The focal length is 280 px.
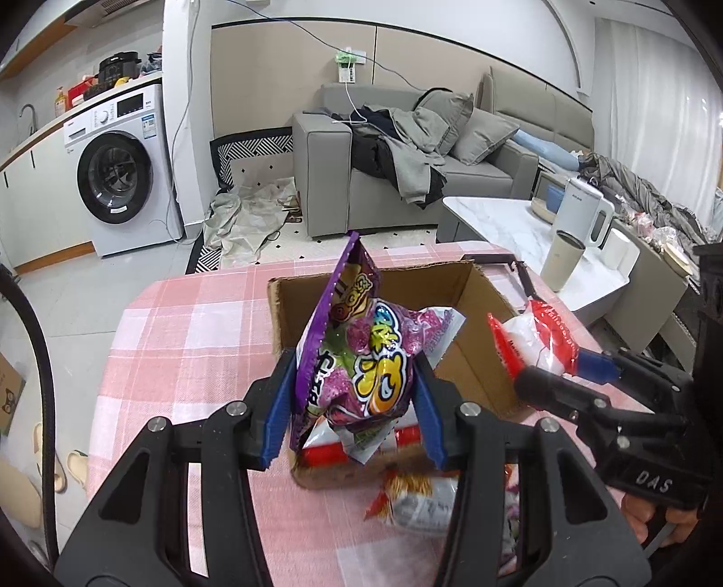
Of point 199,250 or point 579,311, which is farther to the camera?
point 199,250

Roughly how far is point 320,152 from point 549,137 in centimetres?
269.1

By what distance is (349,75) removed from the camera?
1725 mm

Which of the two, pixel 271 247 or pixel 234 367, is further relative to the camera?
pixel 271 247

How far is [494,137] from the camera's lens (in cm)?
178.8

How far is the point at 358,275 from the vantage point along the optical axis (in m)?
0.12

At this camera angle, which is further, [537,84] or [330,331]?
[537,84]

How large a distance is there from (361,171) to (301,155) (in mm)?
401

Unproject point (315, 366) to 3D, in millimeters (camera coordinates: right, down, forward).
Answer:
(-15, 32, 104)

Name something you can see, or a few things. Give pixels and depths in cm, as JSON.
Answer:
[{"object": "pink-and-white checked tablecloth", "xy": [189, 343], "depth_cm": 36.8}, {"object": "open brown cardboard box", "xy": [470, 288], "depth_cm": 33.8}]

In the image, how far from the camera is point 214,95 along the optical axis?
4.805 ft

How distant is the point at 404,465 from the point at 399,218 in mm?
1856

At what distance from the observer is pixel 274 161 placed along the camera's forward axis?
80.81 inches

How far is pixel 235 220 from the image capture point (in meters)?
1.77

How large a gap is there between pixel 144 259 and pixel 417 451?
1936 mm

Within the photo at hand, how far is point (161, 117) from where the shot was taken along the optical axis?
1.07 m

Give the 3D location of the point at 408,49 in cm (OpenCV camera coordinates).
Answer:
(44.3, -194.0, 166.5)

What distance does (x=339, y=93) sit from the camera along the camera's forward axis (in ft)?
5.73
